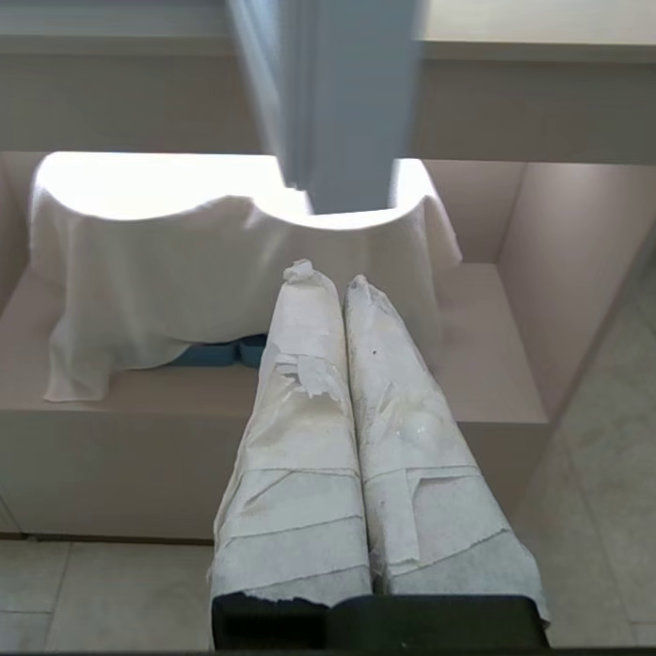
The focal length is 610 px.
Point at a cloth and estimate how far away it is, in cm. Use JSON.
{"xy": [169, 233], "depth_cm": 73.9}
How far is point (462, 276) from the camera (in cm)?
104.3
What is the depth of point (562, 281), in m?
0.789
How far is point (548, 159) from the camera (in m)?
0.546
